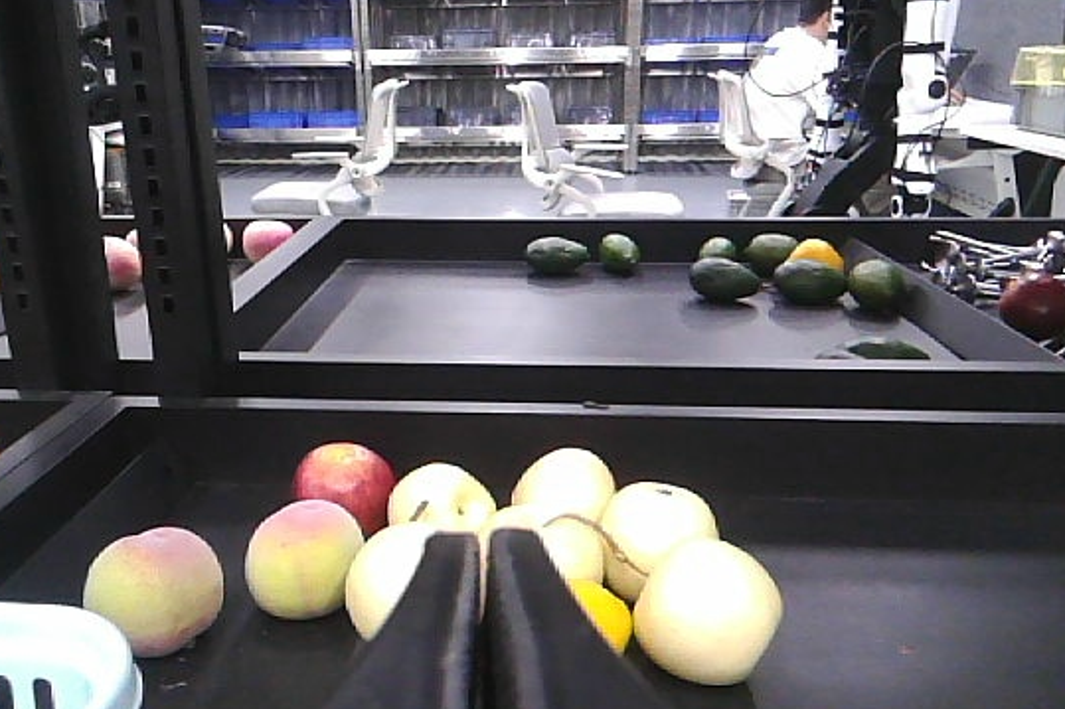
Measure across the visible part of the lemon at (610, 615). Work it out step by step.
True span ≈ 4.0 cm
Edges: (584, 578), (627, 639)
Span in pixels = √((627 - 584)² + (639 - 578)²) = 75 px
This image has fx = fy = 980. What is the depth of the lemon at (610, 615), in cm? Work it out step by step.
Distance from the camera = focal length · true span / span in pixels = 980 · 4.0 / 75 = 52.3 cm
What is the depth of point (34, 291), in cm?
83.0
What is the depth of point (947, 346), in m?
1.120
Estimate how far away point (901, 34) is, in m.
2.164
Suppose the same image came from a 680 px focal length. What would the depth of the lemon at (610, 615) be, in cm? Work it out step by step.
Distance from the camera = focal length · true span / span in pixels = 680 · 4.0 / 75 = 36.3 cm
